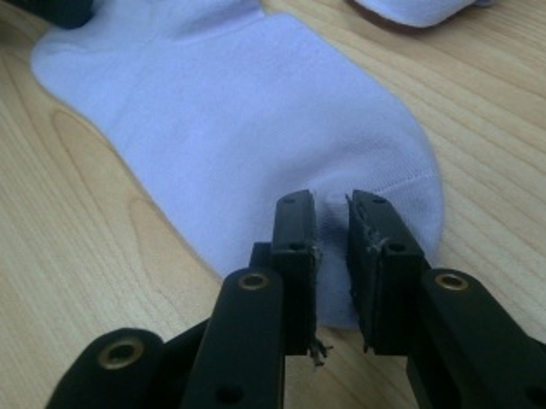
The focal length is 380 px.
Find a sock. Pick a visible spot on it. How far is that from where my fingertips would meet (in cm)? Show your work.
Where the fingertips would meet: pixel (322, 228), depth ≈ 11.2 cm
Sock: pixel (241, 116), depth ≈ 12.2 cm
Forward = object depth − fingertip depth = 12.2 − 11.2 = 1.0 cm
Right of the fingertips ≈ -2.6 cm
Down from the fingertips ≈ -3.6 cm
Total distance = √(forward² + right² + down²) = √(1.0² + (-2.6)² + (-3.6)²) = 4.6 cm
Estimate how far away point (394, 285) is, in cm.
7.2
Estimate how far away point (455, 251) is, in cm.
10.8
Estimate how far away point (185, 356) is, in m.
0.061
